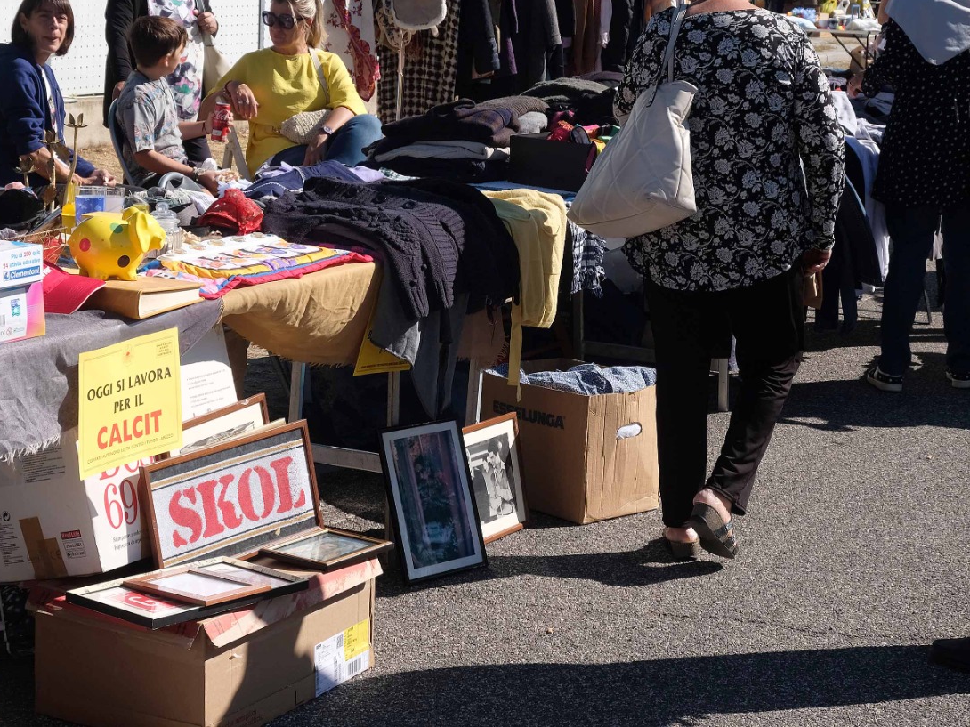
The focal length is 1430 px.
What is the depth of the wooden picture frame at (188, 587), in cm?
318.2
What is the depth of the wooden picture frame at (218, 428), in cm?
368.9
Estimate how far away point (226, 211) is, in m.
4.02
